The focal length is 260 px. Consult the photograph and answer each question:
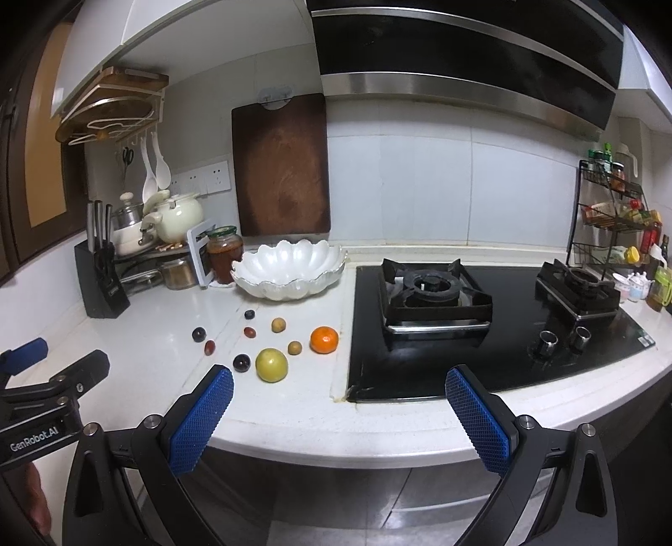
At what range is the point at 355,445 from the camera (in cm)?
25.6

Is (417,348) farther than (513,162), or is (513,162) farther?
(513,162)

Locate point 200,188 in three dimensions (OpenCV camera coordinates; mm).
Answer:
(-433, -312, 682)

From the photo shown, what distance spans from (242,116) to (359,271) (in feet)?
1.792

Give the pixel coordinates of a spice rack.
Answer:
(612, 219)

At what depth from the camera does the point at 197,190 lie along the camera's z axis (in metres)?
0.684

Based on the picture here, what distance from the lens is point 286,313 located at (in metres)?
0.517

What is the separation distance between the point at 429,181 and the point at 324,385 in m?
0.580

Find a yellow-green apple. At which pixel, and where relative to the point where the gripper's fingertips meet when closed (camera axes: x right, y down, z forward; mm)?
(271,365), offset (-95, 69, 210)

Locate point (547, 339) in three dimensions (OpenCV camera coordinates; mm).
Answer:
(340, 83, 317)

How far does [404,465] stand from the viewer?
24.7cm

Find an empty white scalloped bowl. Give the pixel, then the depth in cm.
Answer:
[290,269], 70.2 cm

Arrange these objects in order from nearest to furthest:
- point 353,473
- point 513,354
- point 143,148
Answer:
point 353,473
point 513,354
point 143,148

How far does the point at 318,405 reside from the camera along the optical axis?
0.314 meters

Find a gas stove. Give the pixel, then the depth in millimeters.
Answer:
(483, 319), 414 millimeters

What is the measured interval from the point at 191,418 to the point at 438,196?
729 mm

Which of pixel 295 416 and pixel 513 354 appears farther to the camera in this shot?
pixel 513 354

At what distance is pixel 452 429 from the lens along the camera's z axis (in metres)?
0.259

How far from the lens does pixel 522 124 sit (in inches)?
19.73

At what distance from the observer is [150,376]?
347 mm

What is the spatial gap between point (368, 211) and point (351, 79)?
0.363m
